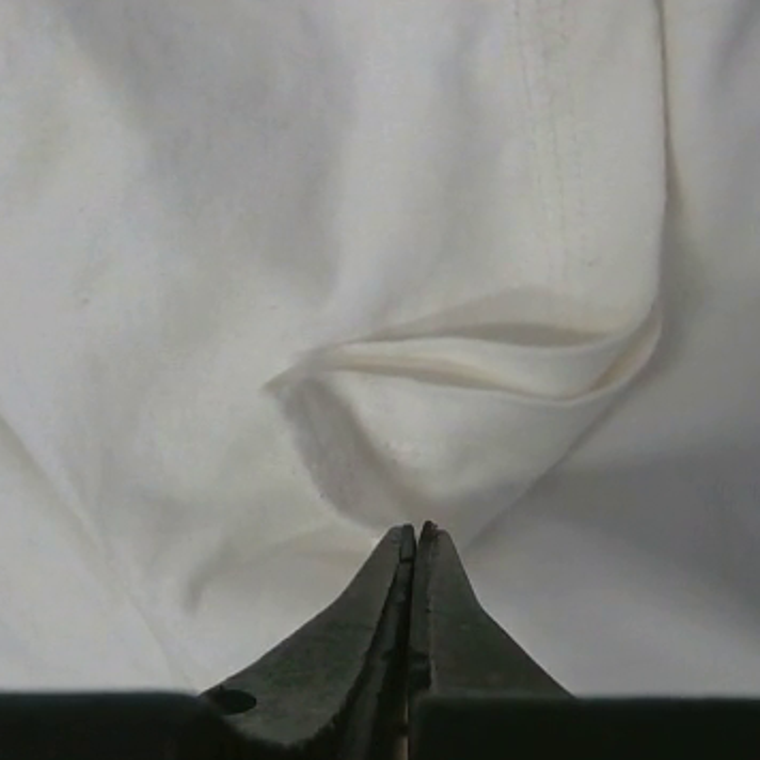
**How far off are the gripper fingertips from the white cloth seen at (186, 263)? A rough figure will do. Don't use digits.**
seven centimetres

